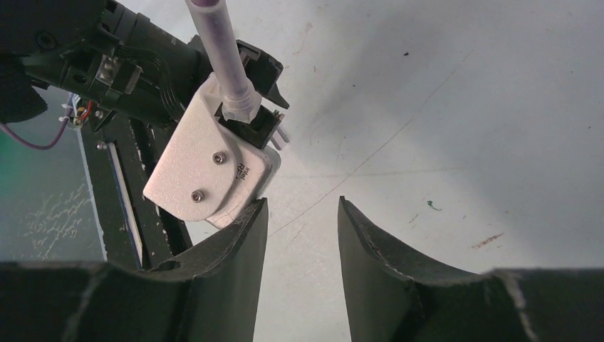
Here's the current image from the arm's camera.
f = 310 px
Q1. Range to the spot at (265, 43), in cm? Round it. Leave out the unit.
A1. 38

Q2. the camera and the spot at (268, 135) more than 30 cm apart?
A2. Nope

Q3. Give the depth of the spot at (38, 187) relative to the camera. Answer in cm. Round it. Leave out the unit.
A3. 59

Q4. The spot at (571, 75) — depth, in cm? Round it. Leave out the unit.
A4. 22

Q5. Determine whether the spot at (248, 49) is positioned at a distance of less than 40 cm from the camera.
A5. Yep

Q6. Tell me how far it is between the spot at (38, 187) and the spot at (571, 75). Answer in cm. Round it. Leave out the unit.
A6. 81

